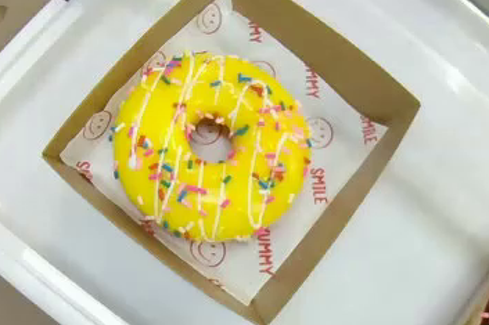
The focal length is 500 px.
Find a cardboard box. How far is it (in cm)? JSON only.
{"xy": [352, 73], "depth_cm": 24.9}
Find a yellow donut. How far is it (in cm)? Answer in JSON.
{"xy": [201, 201], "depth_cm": 21.5}
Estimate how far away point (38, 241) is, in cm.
22.9
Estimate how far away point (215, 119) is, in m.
0.233
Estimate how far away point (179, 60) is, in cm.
22.6
